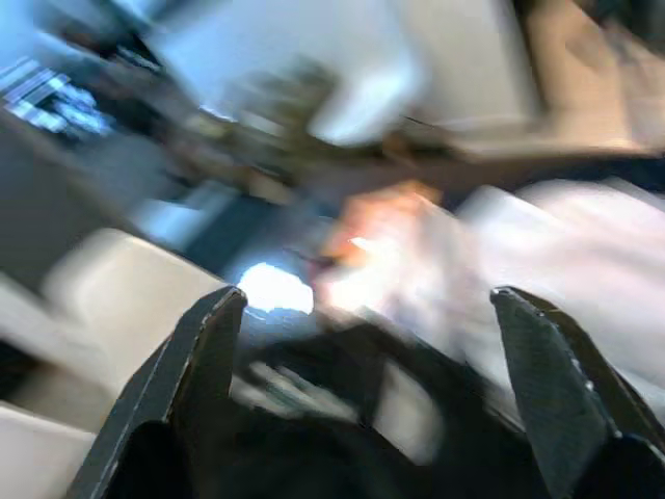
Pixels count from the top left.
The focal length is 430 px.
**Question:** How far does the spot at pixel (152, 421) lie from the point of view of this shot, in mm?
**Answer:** roughly 66 mm

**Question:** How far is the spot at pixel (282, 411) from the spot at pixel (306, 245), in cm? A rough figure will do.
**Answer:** roughly 43 cm

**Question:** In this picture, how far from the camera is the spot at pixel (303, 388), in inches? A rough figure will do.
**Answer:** roughly 10 in

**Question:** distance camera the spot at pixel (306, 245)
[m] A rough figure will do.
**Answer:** roughly 0.66 m

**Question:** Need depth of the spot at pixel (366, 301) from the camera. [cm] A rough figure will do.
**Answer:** roughly 49 cm

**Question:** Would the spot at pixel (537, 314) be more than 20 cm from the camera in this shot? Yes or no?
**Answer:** no

